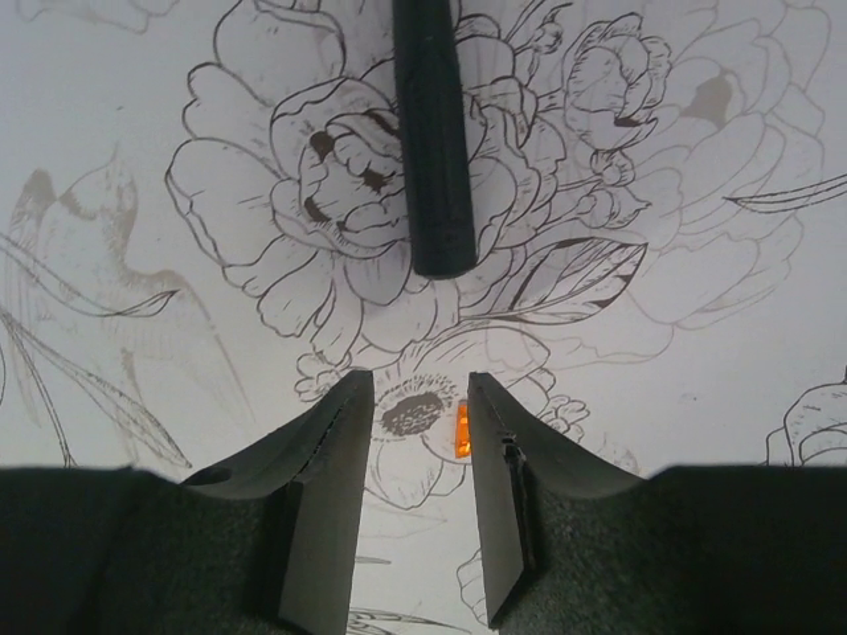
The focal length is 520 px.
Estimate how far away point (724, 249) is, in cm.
15.1
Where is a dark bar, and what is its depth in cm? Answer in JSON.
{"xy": [433, 131], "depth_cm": 13.1}
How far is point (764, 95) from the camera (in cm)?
13.4
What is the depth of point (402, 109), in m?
0.132
